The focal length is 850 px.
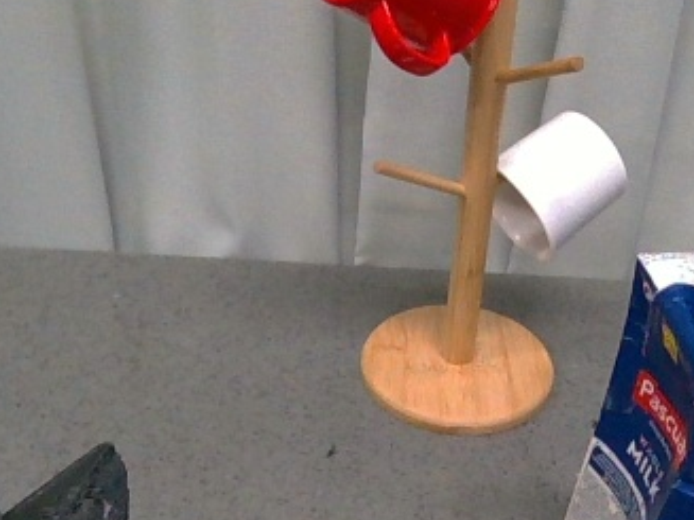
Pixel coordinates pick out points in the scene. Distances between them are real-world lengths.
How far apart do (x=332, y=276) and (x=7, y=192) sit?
0.873ft

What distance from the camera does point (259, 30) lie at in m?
0.615

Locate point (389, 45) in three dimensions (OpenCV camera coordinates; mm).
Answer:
(20, -100, 406)

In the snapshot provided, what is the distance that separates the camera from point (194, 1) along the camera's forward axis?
61.4 centimetres

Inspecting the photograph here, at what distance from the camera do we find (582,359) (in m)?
0.597

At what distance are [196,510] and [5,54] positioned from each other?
0.372 m

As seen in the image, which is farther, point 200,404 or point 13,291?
point 13,291

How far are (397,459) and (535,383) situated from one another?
11.4 centimetres

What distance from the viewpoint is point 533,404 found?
535mm

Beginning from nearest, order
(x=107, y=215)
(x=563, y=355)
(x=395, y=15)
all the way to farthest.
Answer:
1. (x=395, y=15)
2. (x=563, y=355)
3. (x=107, y=215)

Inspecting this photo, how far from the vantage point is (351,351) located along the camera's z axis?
1.963ft

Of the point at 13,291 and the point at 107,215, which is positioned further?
the point at 107,215

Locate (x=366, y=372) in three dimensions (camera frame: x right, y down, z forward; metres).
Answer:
(0.013, 0.075, 0.559)

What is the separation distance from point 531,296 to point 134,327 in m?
0.304

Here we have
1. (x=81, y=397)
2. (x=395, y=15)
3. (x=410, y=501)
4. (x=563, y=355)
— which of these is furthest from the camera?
(x=563, y=355)

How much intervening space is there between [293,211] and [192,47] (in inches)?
5.64

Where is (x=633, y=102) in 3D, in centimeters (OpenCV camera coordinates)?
(20.8, -11.4, 61.4)

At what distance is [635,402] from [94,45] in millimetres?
483

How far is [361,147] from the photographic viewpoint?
2.159ft

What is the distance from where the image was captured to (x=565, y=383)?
574mm

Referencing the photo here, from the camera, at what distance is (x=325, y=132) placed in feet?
2.127

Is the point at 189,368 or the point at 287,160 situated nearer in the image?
the point at 189,368

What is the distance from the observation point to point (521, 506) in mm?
472
